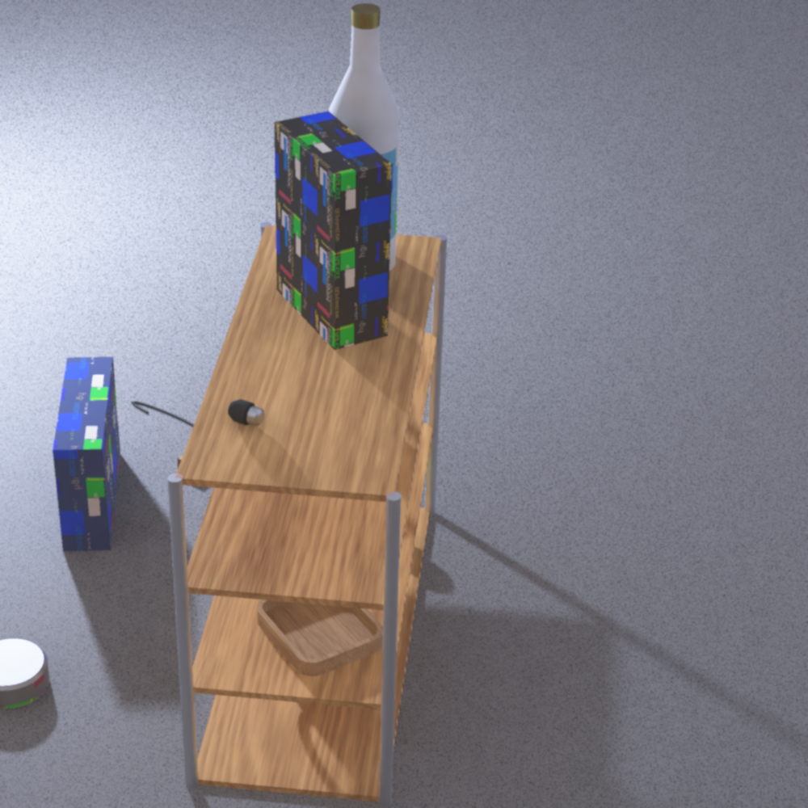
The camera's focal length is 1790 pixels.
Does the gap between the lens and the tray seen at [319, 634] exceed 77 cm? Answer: Yes.
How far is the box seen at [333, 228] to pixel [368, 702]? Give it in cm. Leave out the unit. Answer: 48
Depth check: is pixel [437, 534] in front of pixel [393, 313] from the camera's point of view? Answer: No.
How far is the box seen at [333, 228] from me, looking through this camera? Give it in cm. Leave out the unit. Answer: 179
